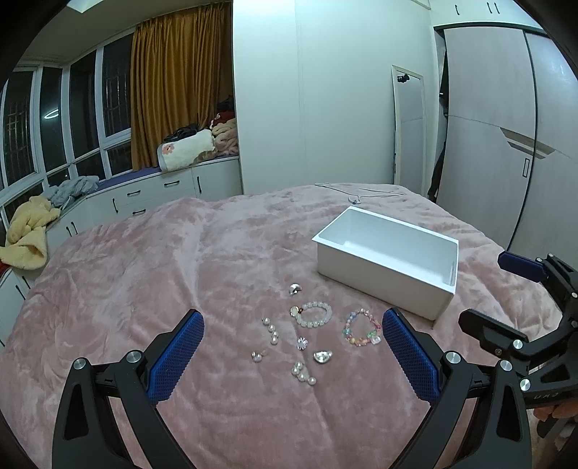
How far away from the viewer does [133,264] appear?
44.4cm

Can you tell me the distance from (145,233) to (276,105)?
1.055 meters

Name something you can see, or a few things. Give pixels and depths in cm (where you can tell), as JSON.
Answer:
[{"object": "tiny stud", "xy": [256, 356], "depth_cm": 30.2}, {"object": "silver nugget-shaped charm", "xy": [321, 356], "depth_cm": 31.3}, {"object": "pale bead bracelet", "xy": [313, 314]}, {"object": "pink blanket-covered bed", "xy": [151, 274], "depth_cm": 40.3}]

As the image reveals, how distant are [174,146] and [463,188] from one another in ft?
7.716

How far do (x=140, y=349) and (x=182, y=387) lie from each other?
3.71 inches

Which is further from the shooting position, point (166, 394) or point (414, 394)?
point (414, 394)

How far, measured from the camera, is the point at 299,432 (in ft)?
0.691

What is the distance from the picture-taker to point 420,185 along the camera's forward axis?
5.807 feet

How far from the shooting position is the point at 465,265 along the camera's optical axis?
0.443m

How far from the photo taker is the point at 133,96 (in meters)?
1.312

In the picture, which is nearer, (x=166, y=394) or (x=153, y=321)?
(x=166, y=394)

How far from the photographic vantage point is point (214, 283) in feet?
1.420

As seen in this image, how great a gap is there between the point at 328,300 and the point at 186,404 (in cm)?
31.4

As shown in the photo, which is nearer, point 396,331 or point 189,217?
point 396,331

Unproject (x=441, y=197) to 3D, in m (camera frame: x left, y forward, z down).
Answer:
(-1.434, 1.727, -0.487)

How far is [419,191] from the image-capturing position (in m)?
1.804

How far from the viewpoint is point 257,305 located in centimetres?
39.5

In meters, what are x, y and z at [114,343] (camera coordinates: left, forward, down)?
(0.321, 0.278, 0.171)
